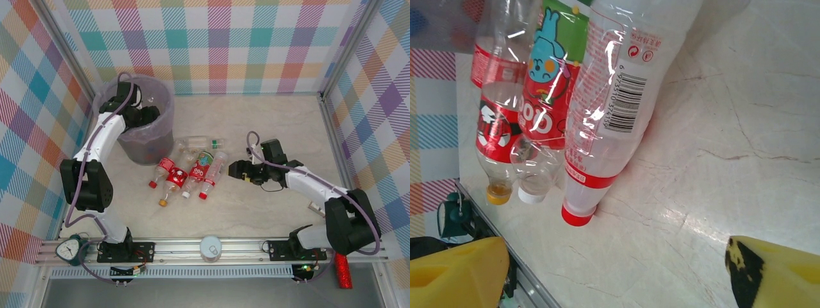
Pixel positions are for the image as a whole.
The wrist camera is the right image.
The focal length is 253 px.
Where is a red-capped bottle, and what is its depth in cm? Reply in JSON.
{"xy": [608, 96], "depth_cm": 14.4}
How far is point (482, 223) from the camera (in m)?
0.506
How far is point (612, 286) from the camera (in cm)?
23.3
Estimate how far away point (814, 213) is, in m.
0.119
